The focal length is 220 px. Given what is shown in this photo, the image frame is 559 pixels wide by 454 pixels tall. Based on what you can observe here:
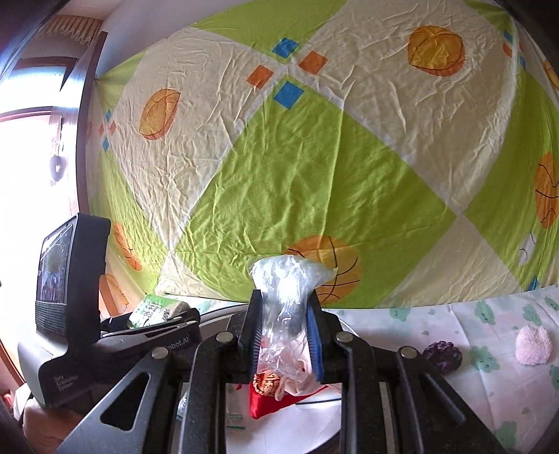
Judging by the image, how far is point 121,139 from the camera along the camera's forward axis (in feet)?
1.35

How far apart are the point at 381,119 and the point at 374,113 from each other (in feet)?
0.04

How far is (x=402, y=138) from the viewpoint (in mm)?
246

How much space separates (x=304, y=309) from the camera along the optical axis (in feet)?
0.39

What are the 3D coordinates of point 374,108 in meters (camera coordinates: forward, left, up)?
(0.245, -0.133, 0.191)

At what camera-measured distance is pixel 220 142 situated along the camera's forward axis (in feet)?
1.08

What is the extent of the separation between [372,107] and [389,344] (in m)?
0.35

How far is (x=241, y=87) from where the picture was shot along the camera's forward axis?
29.2 cm

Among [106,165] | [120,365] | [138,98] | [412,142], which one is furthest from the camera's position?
[106,165]

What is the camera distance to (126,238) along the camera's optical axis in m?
0.51

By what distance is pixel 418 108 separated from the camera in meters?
0.22

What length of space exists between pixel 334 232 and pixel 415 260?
151mm

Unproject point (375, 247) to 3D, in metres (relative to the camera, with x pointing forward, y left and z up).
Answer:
(0.311, -0.144, -0.011)

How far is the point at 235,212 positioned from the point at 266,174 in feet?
0.28

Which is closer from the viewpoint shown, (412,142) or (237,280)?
(412,142)

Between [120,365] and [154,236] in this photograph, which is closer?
[120,365]

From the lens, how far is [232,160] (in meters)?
0.33

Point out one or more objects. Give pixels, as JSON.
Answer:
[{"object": "clear plastic bag", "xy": [285, 293]}, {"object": "bench", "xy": [489, 381]}]
